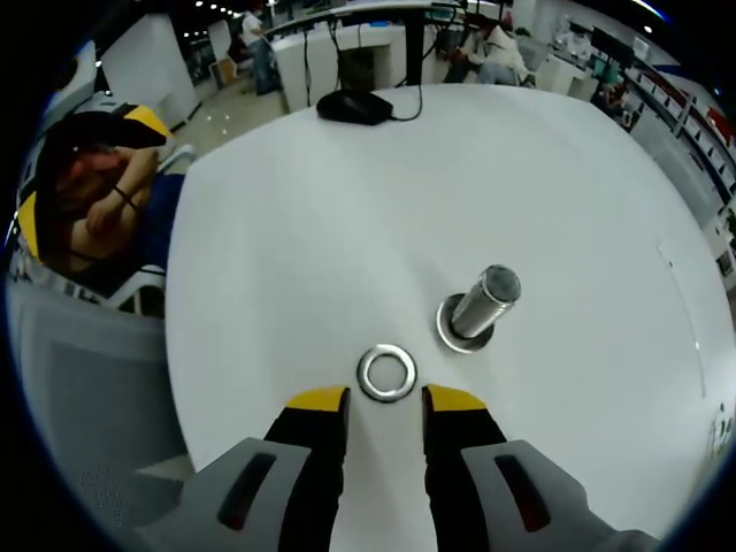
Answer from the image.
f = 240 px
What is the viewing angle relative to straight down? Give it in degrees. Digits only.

28

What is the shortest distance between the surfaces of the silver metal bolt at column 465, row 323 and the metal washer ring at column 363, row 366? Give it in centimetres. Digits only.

2.1

